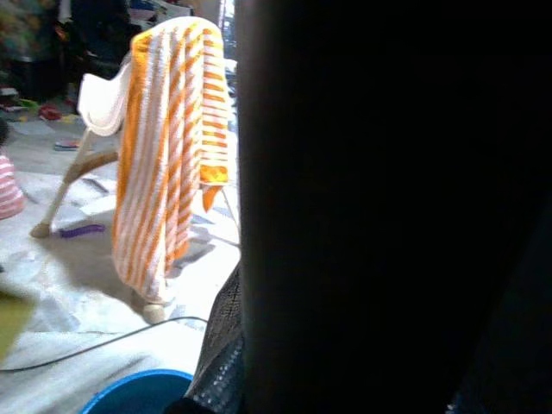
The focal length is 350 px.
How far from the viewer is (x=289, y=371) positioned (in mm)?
67

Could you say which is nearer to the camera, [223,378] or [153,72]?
[223,378]

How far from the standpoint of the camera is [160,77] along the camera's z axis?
0.886 meters

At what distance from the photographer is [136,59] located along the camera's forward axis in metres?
0.871

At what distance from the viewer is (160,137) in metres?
0.934

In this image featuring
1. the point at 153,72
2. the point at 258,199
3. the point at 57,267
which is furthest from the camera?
the point at 57,267

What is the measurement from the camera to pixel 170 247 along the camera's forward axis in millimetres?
1099

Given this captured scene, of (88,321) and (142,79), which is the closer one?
(142,79)

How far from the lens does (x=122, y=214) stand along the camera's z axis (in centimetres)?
102.8

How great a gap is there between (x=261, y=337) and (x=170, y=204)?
3.335ft

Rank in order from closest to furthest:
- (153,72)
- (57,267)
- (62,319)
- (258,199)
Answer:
(258,199), (153,72), (62,319), (57,267)

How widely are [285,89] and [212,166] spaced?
1129 mm

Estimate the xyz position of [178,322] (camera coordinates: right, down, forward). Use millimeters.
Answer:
(-307, 370, 1087)

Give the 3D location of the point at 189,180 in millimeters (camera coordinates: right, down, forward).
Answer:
(-271, -73, 1076)

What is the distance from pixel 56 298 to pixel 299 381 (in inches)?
49.39

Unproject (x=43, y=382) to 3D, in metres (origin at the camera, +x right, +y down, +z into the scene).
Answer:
(-0.582, 0.445, 0.864)

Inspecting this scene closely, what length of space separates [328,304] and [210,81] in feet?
3.359

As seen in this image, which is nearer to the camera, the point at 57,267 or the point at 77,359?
the point at 77,359

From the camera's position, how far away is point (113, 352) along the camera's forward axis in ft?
3.159

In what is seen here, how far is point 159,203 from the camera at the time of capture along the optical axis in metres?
0.995

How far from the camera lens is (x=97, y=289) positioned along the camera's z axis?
3.739ft

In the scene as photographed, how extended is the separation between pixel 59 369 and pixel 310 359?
3.556ft

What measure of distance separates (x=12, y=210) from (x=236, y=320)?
162.2cm
